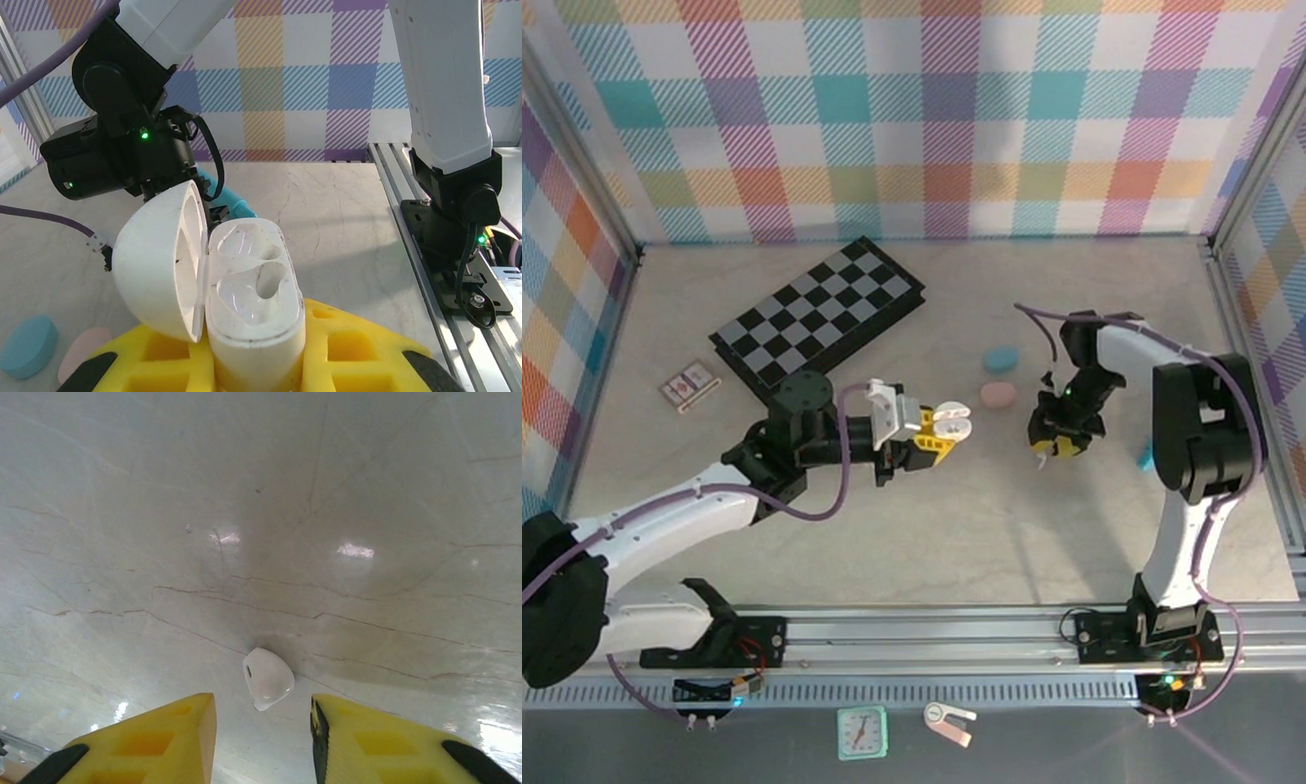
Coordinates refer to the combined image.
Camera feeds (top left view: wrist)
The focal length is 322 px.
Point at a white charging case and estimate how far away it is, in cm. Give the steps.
Location: (255, 294)
Edges: (128, 220), (304, 335)
Span in the image = √((304 − 128)² + (335 − 220)²) = 210 px
True span ≈ 4.2 cm
Depth = focal length × true span ÷ span in the image = 322 × 4.2 ÷ 210 = 6.4 cm
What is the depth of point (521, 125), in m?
0.624
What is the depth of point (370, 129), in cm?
66.4
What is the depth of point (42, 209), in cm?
55.5
